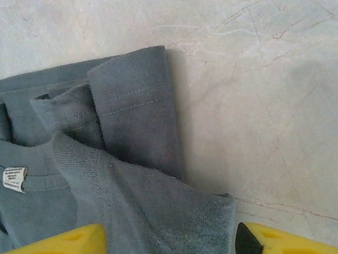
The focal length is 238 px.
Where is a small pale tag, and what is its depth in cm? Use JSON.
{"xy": [14, 179], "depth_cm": 18.0}
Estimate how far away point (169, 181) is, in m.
0.106
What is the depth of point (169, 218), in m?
0.107
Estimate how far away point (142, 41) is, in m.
0.123
